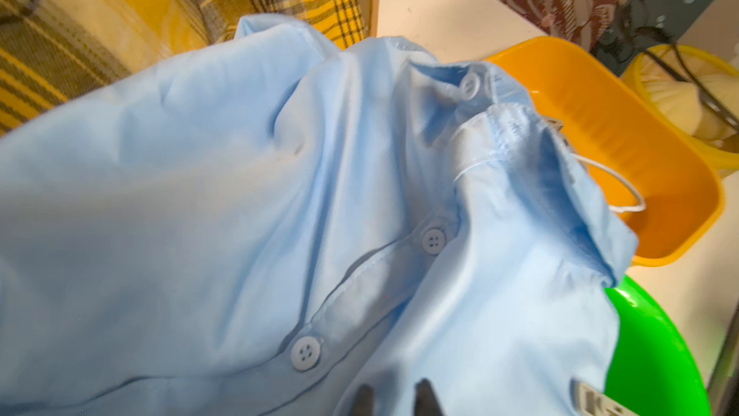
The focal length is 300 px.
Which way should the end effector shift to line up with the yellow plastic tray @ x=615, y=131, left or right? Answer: right
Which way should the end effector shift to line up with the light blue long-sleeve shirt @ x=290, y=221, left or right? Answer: left
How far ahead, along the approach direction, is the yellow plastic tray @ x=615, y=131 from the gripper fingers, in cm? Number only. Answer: 29.1
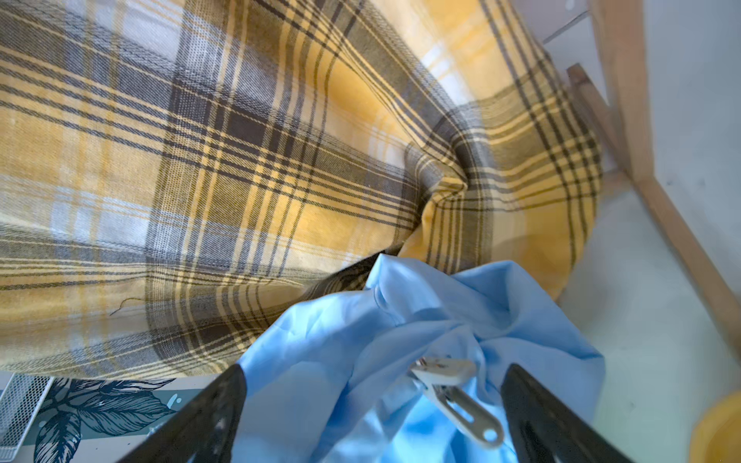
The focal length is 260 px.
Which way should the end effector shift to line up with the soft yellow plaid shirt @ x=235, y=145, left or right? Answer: left
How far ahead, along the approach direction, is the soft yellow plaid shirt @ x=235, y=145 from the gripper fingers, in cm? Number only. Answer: 12.6
